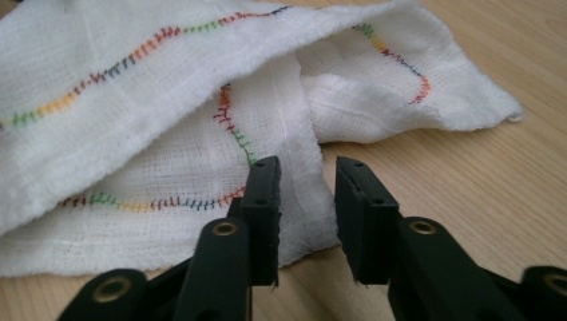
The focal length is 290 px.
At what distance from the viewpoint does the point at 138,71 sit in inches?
4.27

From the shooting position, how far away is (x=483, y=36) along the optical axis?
6.28 inches

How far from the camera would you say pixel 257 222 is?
68 mm

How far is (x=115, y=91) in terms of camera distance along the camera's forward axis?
0.108 m

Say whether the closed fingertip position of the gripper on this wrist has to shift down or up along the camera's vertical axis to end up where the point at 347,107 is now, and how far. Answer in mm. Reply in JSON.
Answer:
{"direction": "up", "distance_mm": 27}

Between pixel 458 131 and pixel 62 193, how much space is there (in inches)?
6.31

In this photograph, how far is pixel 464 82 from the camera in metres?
0.138

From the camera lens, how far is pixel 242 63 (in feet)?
0.351

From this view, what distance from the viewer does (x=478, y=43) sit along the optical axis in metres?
0.157

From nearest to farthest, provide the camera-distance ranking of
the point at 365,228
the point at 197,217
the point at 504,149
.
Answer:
the point at 365,228 < the point at 197,217 < the point at 504,149

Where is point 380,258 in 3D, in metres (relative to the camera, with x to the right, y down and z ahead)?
(0.023, 0.024, 0.070)

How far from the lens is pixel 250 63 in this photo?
107 mm

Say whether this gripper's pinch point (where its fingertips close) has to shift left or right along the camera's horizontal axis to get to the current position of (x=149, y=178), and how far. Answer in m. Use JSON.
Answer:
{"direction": "left", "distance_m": 0.058}

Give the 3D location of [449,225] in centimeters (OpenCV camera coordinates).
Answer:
(6.4, 2.5, 11.1)

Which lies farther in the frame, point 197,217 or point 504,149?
point 504,149

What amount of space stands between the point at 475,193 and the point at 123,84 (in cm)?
14.4

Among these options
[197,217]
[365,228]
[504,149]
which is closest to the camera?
[365,228]

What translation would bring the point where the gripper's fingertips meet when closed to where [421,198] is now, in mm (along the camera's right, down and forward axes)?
(47, 9, 4)

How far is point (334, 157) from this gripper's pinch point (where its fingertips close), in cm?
2.0

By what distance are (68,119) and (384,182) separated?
12.4 cm

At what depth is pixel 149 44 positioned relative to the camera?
0.110 meters

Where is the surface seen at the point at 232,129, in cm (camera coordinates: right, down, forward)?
(-1.9, -1.2, 11.0)

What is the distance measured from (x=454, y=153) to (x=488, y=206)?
0.083 ft

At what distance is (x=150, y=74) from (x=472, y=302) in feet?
0.377

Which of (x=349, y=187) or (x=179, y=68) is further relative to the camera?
(x=179, y=68)

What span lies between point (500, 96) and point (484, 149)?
0.031 metres
